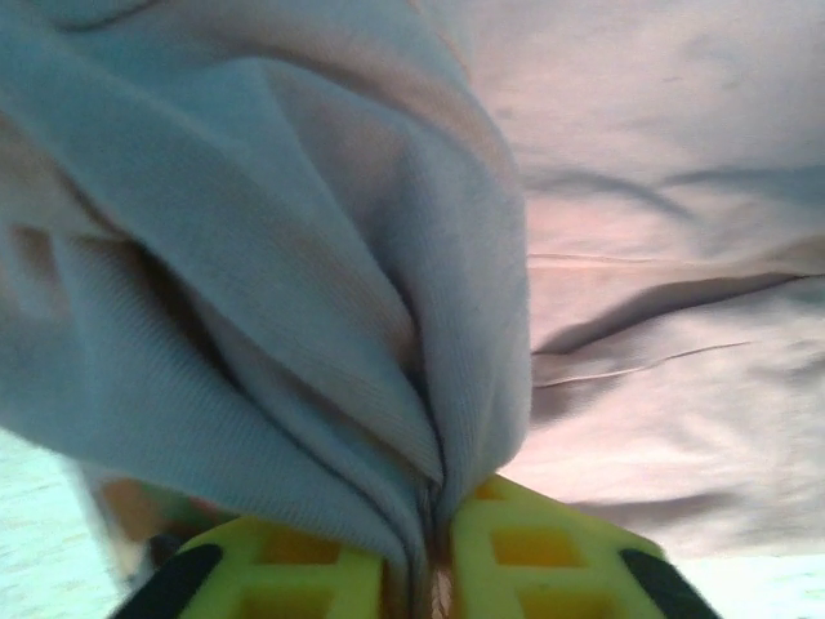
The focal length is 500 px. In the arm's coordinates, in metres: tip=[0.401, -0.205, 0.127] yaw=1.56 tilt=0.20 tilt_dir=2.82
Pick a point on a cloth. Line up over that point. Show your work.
Cloth: at (264, 289)
Going straight down, the gripper lands at: (419, 493)
Offset right in the image ≈ -0.023 m
Offset up in the image ≈ 0.041 m
Image right, in the arm's axes = (cos(yaw), sin(yaw)) = (cos(1.56), sin(1.56)) = (0.011, 1.000)
Image up, in the arm's axes = (-sin(yaw), cos(yaw)) = (-1.000, 0.011)
Move = offset right * image right + offset up * image up = -0.023 * (0.011, 1.000) + 0.041 * (-1.000, 0.011) = (-0.041, -0.023) m
New position = tip + move = (0.401, -0.205) + (-0.041, -0.023) = (0.360, -0.228) m
Length of the move = sqrt((-0.041)^2 + (-0.023)^2) = 0.047 m
Already lined up (within 0.02 m)? 0.047 >= 0.02, so no
